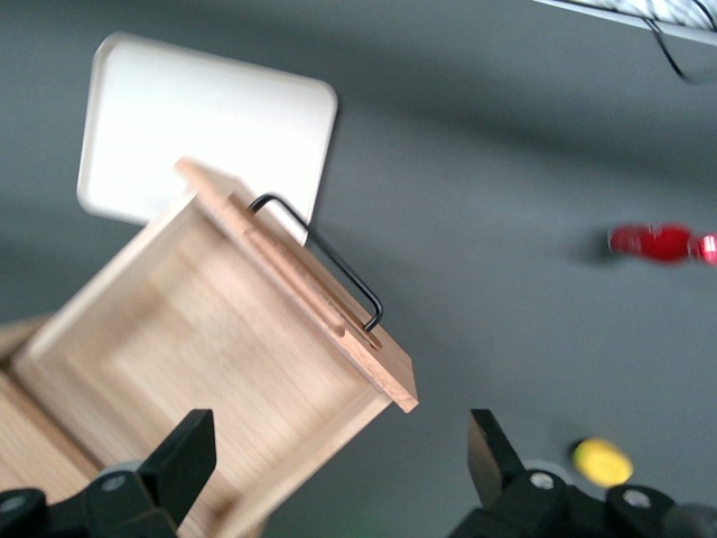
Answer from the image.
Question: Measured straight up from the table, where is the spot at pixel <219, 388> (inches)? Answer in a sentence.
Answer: Its height is 8.4 inches.

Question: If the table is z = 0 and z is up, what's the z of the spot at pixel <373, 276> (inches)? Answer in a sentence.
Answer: Its height is 0.0 inches.

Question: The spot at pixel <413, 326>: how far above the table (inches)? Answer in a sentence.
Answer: Its height is 0.0 inches.

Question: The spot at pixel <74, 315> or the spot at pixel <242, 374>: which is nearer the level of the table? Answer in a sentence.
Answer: The spot at pixel <242, 374> is lower.

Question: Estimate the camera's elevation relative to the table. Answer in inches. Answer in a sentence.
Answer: It's 26.6 inches up.

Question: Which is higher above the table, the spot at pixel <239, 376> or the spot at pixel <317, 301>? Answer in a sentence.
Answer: The spot at pixel <317, 301> is higher.

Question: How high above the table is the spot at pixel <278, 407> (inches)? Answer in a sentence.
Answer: Its height is 8.4 inches.

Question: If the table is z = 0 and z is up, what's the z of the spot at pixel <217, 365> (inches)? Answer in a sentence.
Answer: It's 8.4 inches up.

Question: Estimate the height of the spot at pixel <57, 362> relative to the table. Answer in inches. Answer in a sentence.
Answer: It's 9.3 inches up.

